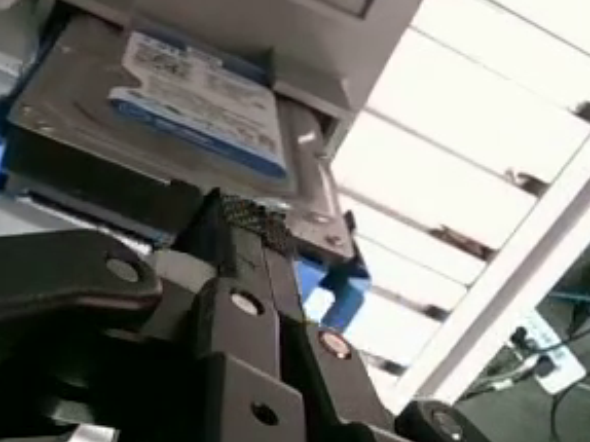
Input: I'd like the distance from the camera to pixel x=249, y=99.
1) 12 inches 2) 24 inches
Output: 1)
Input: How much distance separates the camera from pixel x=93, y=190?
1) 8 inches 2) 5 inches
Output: 1)
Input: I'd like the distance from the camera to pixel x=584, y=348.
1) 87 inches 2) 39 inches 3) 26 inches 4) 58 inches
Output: 4)
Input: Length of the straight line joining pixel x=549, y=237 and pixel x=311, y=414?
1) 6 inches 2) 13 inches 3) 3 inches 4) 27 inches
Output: 2)
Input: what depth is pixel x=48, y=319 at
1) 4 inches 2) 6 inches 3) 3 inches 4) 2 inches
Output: 1)
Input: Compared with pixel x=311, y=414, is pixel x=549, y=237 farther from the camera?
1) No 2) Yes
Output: 2)
